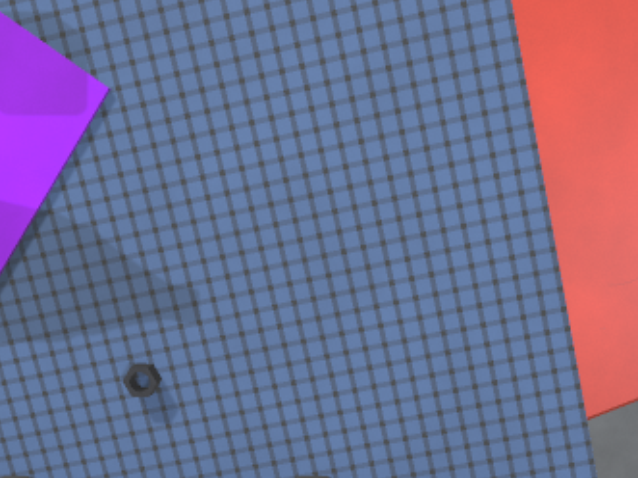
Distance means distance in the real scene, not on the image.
Straight-line distance, point (x=405, y=184) to point (x=438, y=64): 4.8 cm.
The distance from point (x=592, y=24) to the nut seen at (x=135, y=386) is 23.6 cm.
The depth of point (x=629, y=451) is 117.4 cm.
